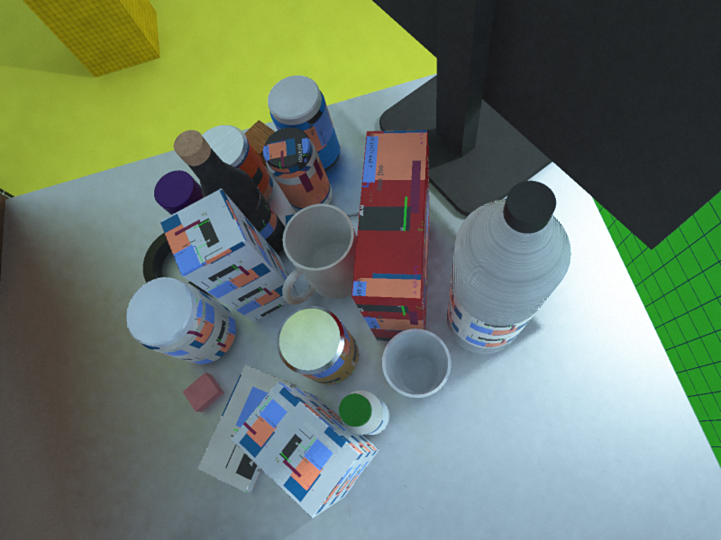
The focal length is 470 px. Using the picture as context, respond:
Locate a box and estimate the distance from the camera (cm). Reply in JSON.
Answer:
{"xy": [304, 447], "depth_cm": 41.2}

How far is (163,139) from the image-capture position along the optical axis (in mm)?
1740

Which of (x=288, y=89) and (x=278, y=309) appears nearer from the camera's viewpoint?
(x=288, y=89)

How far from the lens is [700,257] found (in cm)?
67.3

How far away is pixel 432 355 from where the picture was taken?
0.546m

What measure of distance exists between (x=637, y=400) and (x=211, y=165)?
1.745 feet

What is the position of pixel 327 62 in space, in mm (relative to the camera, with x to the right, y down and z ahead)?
(-124, -781, 1750)

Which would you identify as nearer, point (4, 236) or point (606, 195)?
point (606, 195)

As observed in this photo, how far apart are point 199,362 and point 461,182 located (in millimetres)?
422

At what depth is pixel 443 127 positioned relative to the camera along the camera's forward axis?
2.092 ft

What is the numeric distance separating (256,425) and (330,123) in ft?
1.298

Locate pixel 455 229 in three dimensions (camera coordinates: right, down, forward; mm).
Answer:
(128, -55, 628)

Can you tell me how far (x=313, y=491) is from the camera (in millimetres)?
399

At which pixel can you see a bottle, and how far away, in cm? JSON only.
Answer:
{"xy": [506, 267], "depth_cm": 33.1}

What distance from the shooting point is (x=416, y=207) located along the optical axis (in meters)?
0.427

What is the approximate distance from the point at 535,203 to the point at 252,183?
1.131 ft

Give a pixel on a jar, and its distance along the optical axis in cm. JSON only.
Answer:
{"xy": [296, 168], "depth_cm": 55.8}

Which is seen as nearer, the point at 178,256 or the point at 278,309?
the point at 178,256

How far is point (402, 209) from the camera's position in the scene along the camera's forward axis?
428mm

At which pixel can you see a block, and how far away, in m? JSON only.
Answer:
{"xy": [203, 392], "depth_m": 0.585}

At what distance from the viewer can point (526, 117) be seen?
0.510 metres
